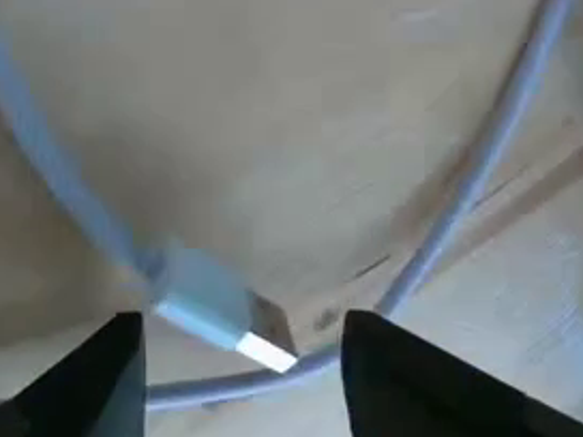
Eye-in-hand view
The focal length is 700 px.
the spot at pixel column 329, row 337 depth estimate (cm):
15
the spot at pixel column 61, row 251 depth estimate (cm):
10
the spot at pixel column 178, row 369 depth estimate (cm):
13
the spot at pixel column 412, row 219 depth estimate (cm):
15
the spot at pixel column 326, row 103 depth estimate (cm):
13
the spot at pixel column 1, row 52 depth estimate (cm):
9
